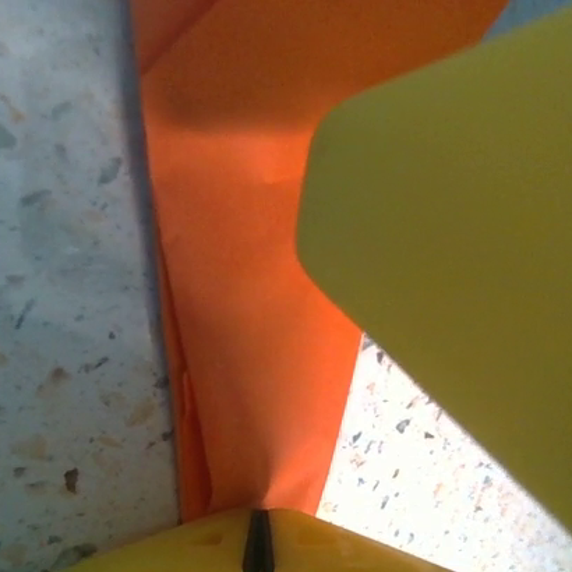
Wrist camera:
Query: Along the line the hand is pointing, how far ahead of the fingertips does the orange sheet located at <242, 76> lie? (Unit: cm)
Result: Roughly 0.7 cm
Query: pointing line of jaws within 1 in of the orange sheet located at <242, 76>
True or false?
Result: False
